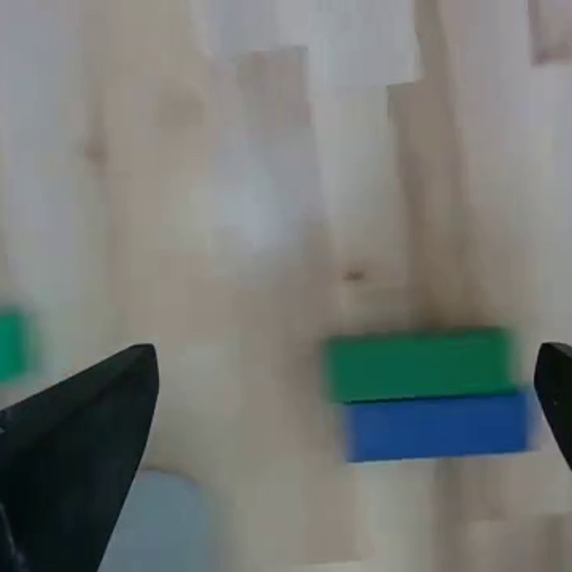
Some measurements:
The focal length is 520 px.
How long is the blue block @ x=459, y=426 from one end to the other?
69 mm
Is the blue block @ x=459, y=426 small enough across to fit a 10 mm opening?
no
What's the grasp width for the green block @ x=425, y=364?
24 mm
What is the distance between the blue block @ x=459, y=426 and the green block @ x=425, y=364, measured point to point?
28 mm
How long is the green block @ x=425, y=364 in reality?
71 mm
